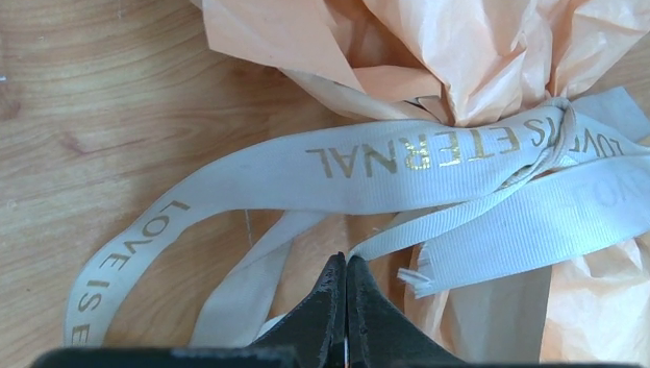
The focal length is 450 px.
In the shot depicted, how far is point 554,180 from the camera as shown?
0.417ft

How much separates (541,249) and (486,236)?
1.5 cm

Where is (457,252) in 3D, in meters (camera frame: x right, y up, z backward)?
(0.039, -0.020, -0.130)

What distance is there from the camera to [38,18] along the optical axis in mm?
146

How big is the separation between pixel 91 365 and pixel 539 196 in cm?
12.2

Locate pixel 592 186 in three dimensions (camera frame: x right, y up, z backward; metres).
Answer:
(0.080, -0.001, -0.129)

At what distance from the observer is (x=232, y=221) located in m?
0.172

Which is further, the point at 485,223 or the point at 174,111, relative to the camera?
the point at 174,111

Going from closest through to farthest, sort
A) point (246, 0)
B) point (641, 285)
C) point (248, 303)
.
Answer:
point (246, 0), point (641, 285), point (248, 303)

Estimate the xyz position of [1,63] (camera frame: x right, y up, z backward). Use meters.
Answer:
(-0.098, 0.036, -0.144)

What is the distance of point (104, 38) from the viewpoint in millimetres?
152

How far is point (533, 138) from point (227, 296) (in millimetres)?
122

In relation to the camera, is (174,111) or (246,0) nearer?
(246,0)

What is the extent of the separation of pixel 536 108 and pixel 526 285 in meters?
0.057

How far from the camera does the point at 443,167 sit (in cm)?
12.2

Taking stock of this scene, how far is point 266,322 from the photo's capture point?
0.180m

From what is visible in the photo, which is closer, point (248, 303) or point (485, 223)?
point (485, 223)

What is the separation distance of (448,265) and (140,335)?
0.115 metres

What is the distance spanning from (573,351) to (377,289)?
0.091 meters

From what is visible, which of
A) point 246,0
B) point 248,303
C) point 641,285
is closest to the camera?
point 246,0

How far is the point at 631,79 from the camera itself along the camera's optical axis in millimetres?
231

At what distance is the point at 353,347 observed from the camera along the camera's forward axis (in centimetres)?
7.7

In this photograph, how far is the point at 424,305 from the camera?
0.163m
